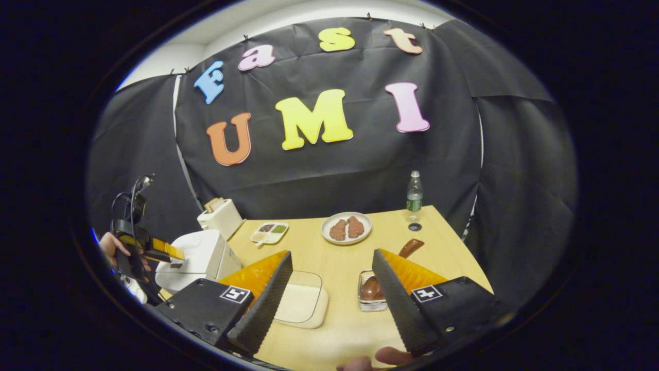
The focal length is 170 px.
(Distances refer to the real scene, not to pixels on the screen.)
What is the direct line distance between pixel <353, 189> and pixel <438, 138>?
53.5 centimeters.

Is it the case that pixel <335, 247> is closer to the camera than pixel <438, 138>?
Yes.

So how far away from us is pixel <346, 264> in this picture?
45.4 centimeters.

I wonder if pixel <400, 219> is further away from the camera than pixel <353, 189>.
No.

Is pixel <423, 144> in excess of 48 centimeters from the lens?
Yes.

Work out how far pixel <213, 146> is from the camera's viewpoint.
75.6 centimeters.

